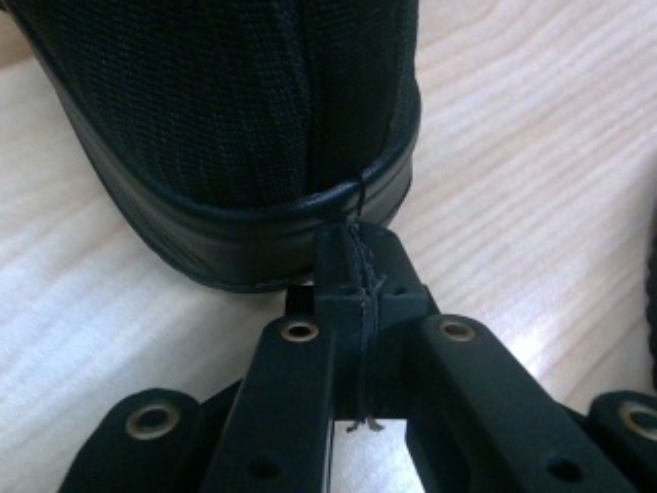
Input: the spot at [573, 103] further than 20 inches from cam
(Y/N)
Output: N
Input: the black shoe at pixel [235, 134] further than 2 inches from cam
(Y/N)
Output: Y
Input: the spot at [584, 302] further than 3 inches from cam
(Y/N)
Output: Y
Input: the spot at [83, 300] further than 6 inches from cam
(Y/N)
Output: N
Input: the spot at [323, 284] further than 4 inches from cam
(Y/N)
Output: N
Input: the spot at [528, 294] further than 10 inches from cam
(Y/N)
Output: N
